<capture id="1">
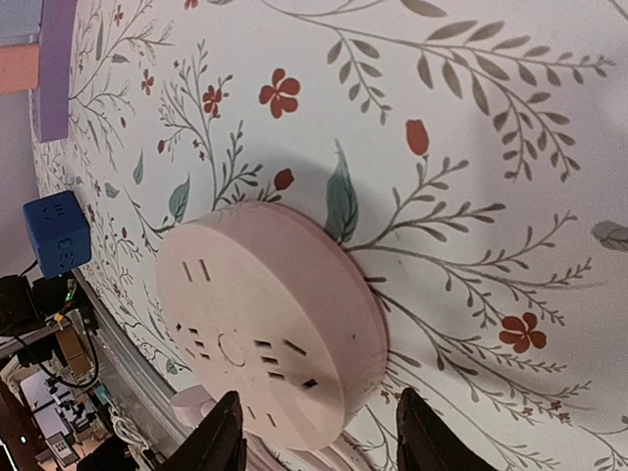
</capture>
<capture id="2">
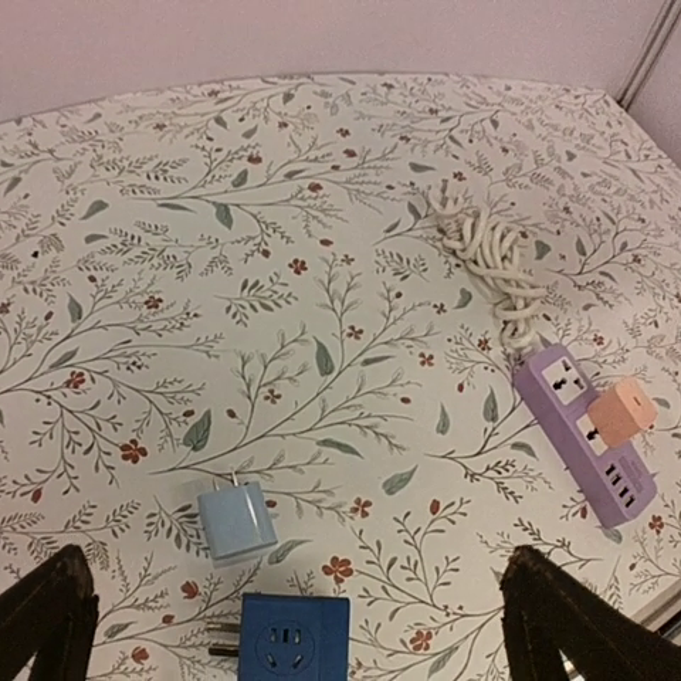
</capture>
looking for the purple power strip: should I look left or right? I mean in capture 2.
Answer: right
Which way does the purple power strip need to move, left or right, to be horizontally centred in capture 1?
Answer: right
